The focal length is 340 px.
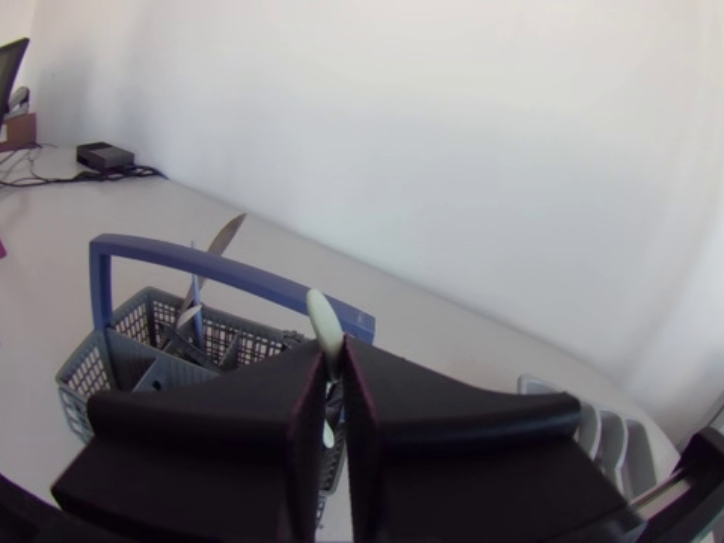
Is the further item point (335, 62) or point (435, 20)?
point (335, 62)

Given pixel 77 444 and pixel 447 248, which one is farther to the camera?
pixel 447 248

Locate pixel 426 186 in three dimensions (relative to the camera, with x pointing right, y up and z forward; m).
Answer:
(0.129, 0.168, 0.660)

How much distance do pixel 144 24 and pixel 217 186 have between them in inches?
26.66

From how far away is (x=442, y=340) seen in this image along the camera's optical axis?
581 mm

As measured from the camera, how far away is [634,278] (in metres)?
0.557

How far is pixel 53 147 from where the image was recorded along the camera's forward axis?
908 mm

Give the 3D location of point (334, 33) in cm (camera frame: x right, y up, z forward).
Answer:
(-5.2, 50.3, 60.0)

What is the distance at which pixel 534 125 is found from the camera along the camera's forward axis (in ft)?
1.783

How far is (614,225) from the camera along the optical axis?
54.4 centimetres

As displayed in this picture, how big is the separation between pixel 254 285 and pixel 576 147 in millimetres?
626

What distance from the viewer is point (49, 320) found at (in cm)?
32.4

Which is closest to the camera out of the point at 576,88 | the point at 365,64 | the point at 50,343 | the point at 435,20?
the point at 50,343

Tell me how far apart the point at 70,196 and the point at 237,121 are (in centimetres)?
49.1

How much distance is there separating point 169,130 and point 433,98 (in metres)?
0.753

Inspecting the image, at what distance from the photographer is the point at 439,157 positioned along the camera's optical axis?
63.1 cm

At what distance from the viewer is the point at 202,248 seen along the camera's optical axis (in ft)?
2.027

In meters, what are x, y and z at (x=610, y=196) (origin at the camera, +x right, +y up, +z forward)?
(0.488, 0.137, 0.531)

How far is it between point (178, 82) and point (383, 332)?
0.874 metres

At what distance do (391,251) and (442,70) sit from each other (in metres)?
0.392

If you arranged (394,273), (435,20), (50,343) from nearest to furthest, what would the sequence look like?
(50,343) → (435,20) → (394,273)

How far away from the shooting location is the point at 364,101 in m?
0.638

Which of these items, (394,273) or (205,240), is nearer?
(205,240)
